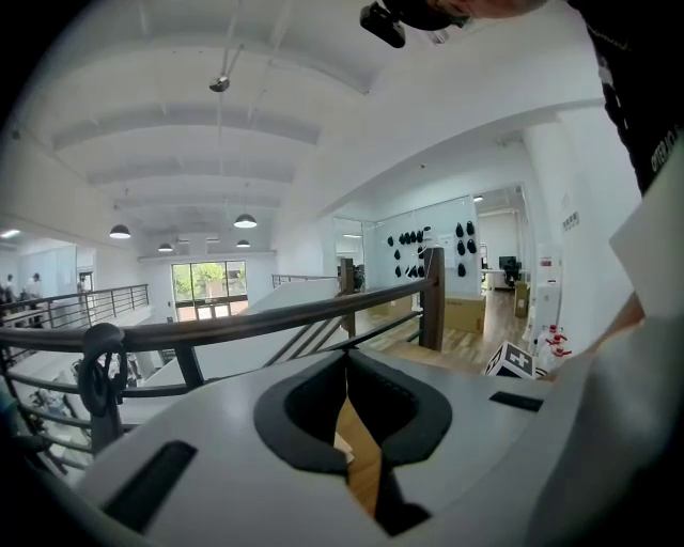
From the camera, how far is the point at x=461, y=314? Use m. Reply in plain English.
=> That's 2.25m.
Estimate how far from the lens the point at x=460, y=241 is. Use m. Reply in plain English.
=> Somewhere near 2.57m.
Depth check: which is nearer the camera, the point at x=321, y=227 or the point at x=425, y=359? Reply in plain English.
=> The point at x=425, y=359 is closest.
